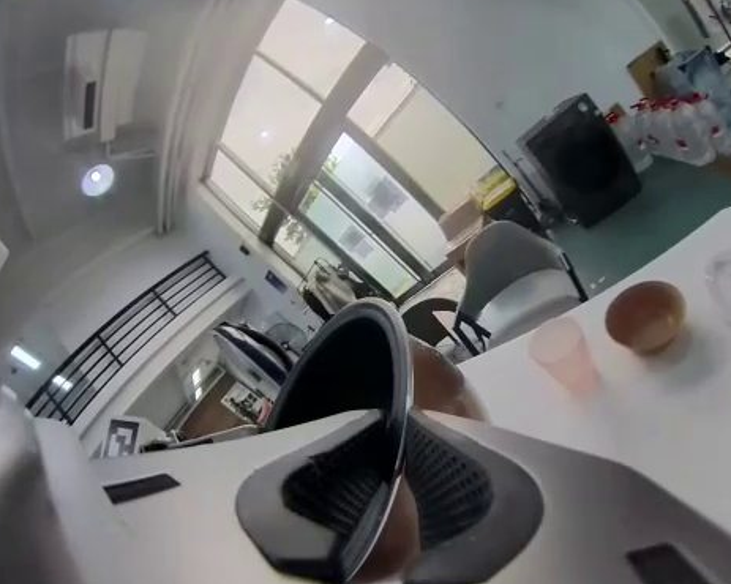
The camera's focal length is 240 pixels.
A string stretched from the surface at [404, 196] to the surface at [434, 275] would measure 1.4 m.
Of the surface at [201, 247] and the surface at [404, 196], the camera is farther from the surface at [201, 247].
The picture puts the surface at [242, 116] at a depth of 3.5 m.
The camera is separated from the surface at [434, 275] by 3.8 m.
